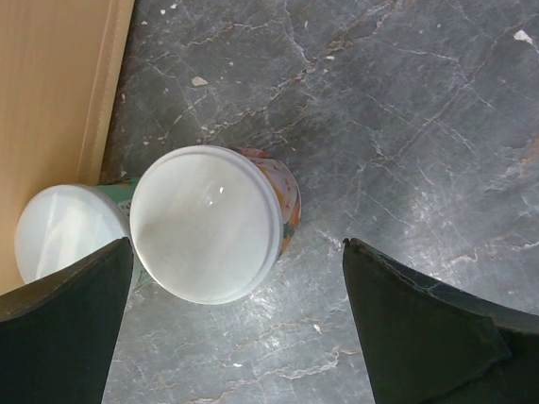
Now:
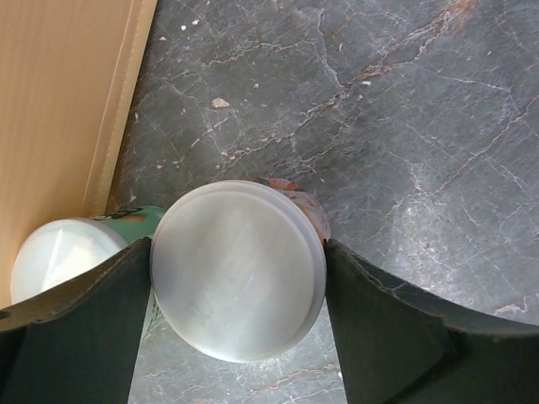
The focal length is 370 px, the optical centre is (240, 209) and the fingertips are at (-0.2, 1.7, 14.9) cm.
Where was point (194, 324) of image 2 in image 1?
[170, 271]
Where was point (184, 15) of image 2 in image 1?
[163, 0]
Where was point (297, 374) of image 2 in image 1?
[277, 328]
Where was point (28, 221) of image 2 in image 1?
[28, 188]
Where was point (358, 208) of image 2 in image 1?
[326, 173]
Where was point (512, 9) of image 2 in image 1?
out of view
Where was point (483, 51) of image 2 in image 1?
[434, 24]
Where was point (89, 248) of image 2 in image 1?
[81, 208]
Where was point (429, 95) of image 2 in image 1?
[387, 67]
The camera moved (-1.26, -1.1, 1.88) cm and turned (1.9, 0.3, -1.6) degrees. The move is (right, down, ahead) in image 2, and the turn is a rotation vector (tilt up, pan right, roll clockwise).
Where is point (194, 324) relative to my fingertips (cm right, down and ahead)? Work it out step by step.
In image 1: (170, 271)
Lens distortion: small
With the camera's turn undone = (170, 271) rotated by (-1.9, -0.3, 1.6) degrees = (166, 282)
Shift in y = 282 − 324 = -42 px
Pixels from centre = 282 − 209 = 73 px
Depth = (focal length × move down − pixels from centre × move ahead) ÷ shift = (370 × (-1.1) − 73 × 1.88) ÷ (-42) = (-407 − 137.24) ÷ (-42) = -544.24 ÷ (-42) = 13.0 cm
Right of the camera = (x − centre x) × depth ÷ focal length = (194 − 240) × 13.0 ÷ 370 = -1.6 cm
Down from the camera = (y − centre y) × depth ÷ focal length = (324 − 209) × 13.0 ÷ 370 = 4.0 cm
From the fingertips = (right, down, depth) − fingertips = (-1.6, 4.0, 13.0) − (-0.2, 1.7, 14.9) = (-1.4, 2.3, -1.9) cm
Between the fingers? maybe
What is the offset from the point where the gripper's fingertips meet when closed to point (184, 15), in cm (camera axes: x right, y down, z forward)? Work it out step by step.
In image 1: (163, 0)
Lens distortion: small
With the camera's turn undone = (163, 0) rotated by (-1.9, -0.3, 1.6) degrees = (168, 14)
Shift in x = 168 − 184 = -16 px
Pixels from centre = 168 − 240 = -72 px
Depth = (focal length × move right − pixels from centre × move ahead) ÷ shift = (370 × (-1.26) − (-72) × 1.88) ÷ (-16) = (-466.2 − (-135.36)) ÷ (-16) = -330.84 ÷ (-16) = 20.7 cm
Right of the camera ≈ -3.2 cm
Down from the camera ≈ -11.0 cm
From the fingertips = (right, down, depth) − fingertips = (-3.2, -11.0, 20.7) − (-0.2, 1.7, 14.9) = (-3.0, -12.7, 5.8) cm
Between the fingers? no
